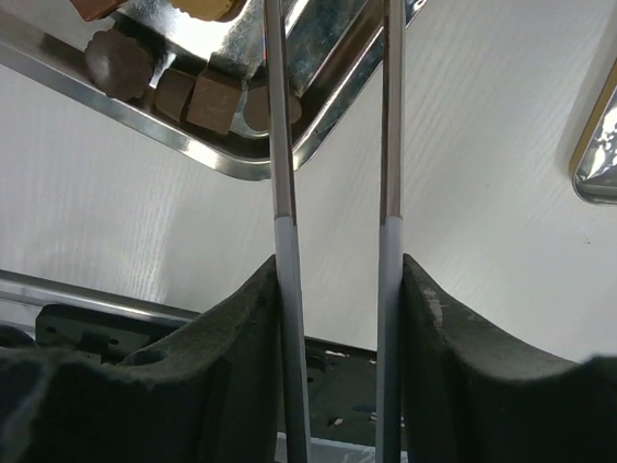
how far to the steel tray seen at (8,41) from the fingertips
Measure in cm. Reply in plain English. Distance from the claw tips to the steel tray seen at (8,41) is estimated at 18.0 cm.
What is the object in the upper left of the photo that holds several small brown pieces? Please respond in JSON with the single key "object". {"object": "metal tray"}
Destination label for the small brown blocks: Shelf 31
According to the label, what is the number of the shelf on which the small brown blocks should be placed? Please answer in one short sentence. The blocks should be placed on shelf 31.
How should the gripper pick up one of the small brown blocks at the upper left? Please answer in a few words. Grasp gently by opposite sides.
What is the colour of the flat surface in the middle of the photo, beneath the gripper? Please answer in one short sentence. The surface is white or light grey.
